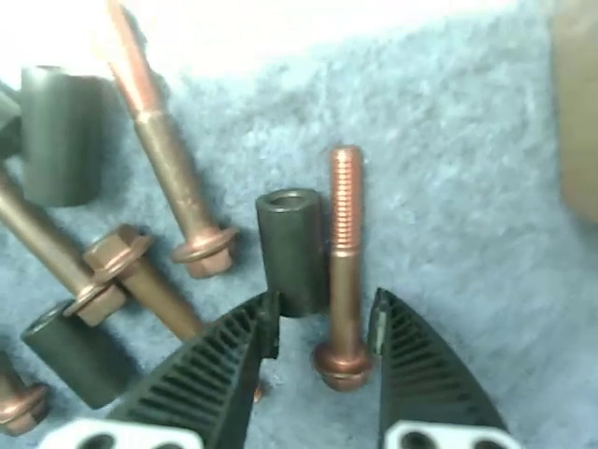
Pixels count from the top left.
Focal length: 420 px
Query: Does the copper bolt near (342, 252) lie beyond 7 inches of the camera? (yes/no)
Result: No.
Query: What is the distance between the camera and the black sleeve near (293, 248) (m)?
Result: Maybe 0.113 meters.
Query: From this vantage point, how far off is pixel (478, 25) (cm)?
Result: It's 10.3 centimeters away.
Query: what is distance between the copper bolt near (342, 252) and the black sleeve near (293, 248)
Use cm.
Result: About 1.5 centimeters.
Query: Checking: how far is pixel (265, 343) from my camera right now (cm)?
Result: Pixel (265, 343) sits about 11.3 centimeters away.
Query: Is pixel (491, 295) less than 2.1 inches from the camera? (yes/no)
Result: No.
